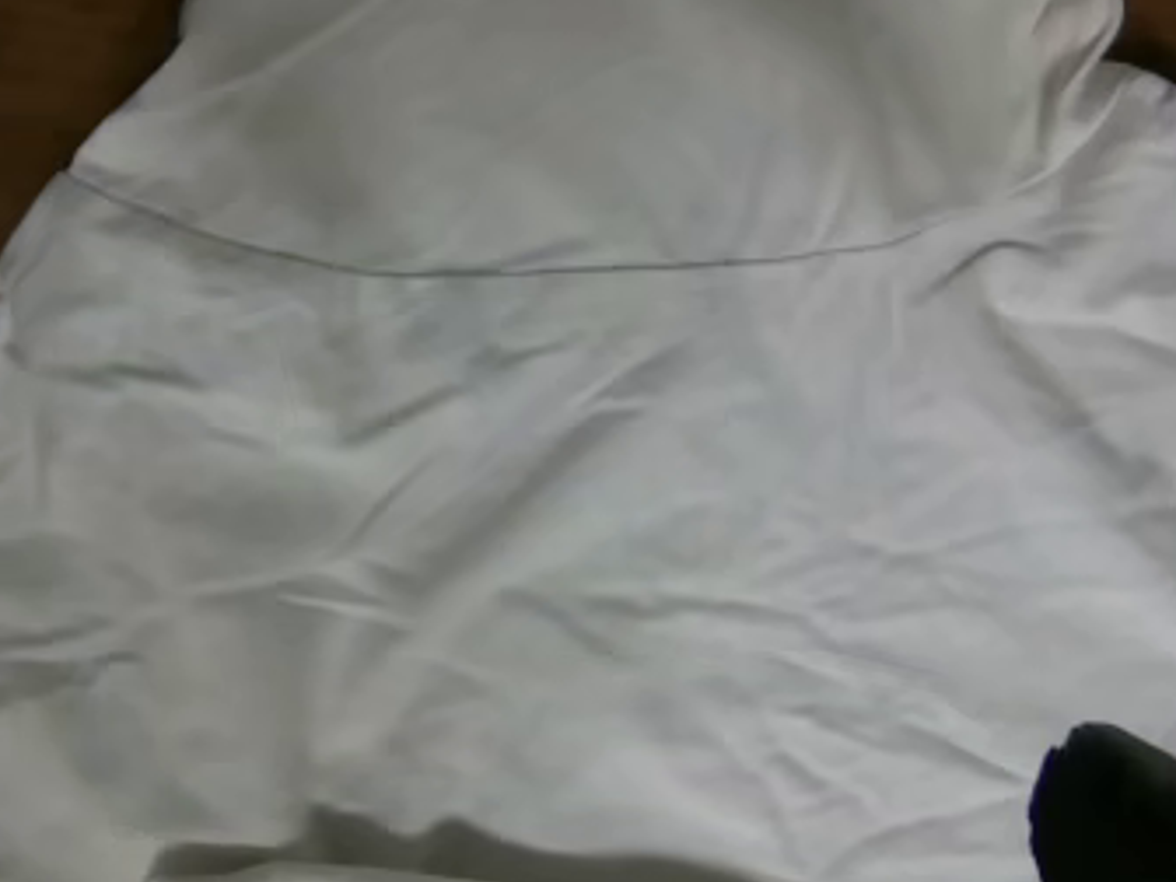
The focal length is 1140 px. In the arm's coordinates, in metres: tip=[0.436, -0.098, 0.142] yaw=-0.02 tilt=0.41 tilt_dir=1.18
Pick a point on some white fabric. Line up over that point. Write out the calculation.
White fabric: pixel (691, 390)
Where the gripper would land: (393, 490)
Gap right in the picture ≈ 0.065 m
Gap up in the picture ≈ 0.021 m
Picture right, in the arm's axes = (cos(yaw), sin(yaw)) = (cos(-0.02), sin(-0.02)) = (1.000, -0.020)
Picture up, in the arm's axes = (-sin(yaw), cos(yaw)) = (0.020, 1.000)
Move = gap right × picture right + gap up × picture up = 0.065 × (1.000, -0.020) + 0.021 × (0.020, 1.000) = (0.065, 0.020) m
Goal = tip + move = (0.436, -0.098) + (0.065, 0.020) = (0.501, -0.078) m
Length of the move = √(0.065² + 0.020²) = 0.068 m
Already lined up (within 0.02 m)? 0.068 ≥ 0.02, so no
